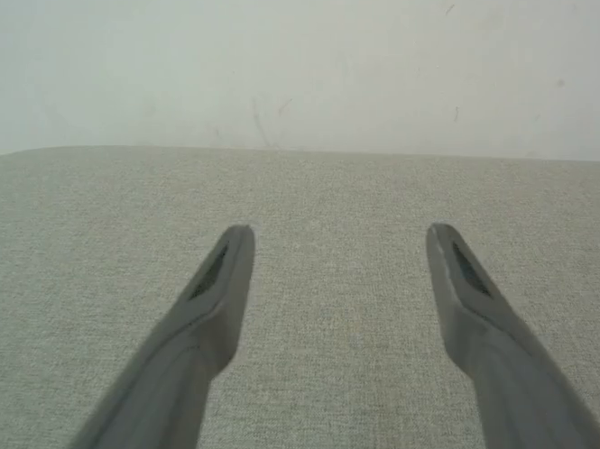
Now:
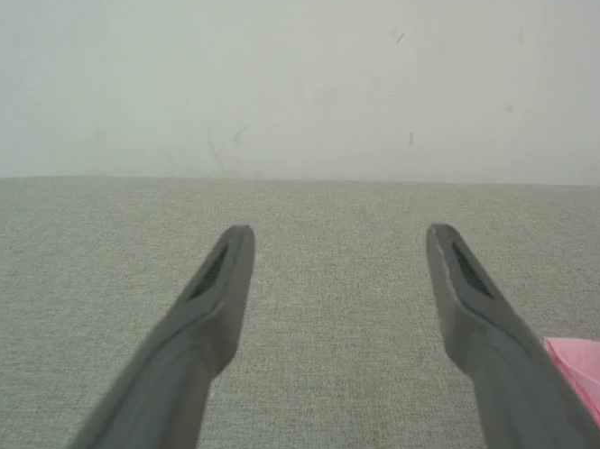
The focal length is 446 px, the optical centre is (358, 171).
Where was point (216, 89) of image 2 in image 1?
[262, 62]
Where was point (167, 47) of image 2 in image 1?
[215, 19]
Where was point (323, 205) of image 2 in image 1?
[374, 175]
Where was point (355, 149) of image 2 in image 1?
[398, 123]
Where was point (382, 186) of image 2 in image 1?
[431, 158]
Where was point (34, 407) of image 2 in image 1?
[112, 356]
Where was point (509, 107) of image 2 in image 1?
[558, 82]
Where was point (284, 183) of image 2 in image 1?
[333, 154]
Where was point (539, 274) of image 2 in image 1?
[598, 247]
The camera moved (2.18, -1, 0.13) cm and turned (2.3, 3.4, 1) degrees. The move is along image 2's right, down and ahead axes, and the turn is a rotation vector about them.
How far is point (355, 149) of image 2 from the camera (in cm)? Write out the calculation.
Match in image 1: (398, 123)
Lens distortion: small
With the camera's turn undone = (398, 123) rotated by (-2.3, -3.4, -1) degrees = (371, 141)
Disparity in x = 371 - 355 = 16 px
Pixels from centre = 371 - 358 = 13 px
Depth = (focal length * move right - pixels from centre * move ahead) / disparity = (446 * 2.18 - 13 * 0.13) / 16 = (972.28 - 1.69) / 16 = 970.59 / 16 = 60.7 cm
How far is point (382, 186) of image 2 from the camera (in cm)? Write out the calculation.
Match in image 1: (431, 158)
Lens distortion: small
With the camera's turn undone = (431, 158) rotated by (-2.3, -3.4, -1) degrees = (404, 175)
Disparity in x = 404 - 382 = 22 px
Pixels from centre = 404 - 358 = 46 px
Depth = (focal length * move right - pixels from centre * move ahead) / disparity = (446 * 2.18 - 46 * 0.13) / 22 = (972.28 - 5.98) / 22 = 966.3 / 22 = 43.9 cm
